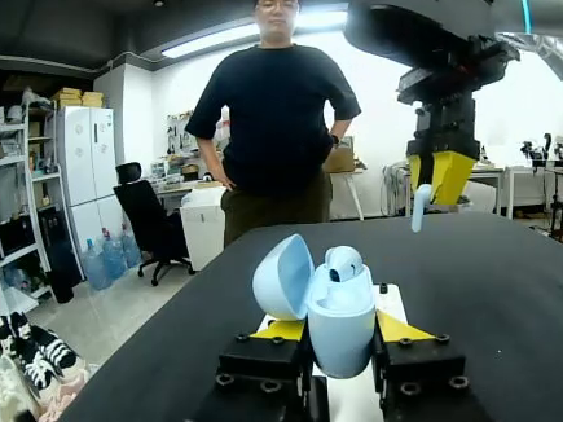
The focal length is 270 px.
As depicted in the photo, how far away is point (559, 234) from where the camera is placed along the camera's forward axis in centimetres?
158.4

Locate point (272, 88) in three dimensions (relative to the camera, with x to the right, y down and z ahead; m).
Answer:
(-0.044, -0.390, 0.823)

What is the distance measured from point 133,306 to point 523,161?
412.8 centimetres

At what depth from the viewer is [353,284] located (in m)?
0.098

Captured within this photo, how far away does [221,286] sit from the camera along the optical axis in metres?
0.423

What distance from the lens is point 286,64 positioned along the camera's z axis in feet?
2.639

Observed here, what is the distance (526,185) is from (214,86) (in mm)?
3573

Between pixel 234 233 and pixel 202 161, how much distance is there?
2.687m

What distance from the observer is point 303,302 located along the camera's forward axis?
9.9 cm

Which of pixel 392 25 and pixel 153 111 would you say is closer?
pixel 392 25

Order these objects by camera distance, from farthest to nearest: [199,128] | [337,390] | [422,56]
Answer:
[199,128] > [337,390] > [422,56]

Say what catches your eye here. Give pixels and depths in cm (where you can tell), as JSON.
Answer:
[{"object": "seated bud", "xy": [346, 260], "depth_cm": 10.6}, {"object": "loose earbud", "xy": [422, 209]}]

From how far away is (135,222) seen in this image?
2244mm

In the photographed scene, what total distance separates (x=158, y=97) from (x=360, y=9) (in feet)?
13.661

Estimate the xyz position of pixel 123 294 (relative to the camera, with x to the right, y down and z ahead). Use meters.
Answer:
(-1.498, 0.737, 2.135)

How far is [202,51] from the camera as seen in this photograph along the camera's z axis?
124.48 inches

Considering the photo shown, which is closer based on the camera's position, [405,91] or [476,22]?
[476,22]

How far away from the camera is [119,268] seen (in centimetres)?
252.7
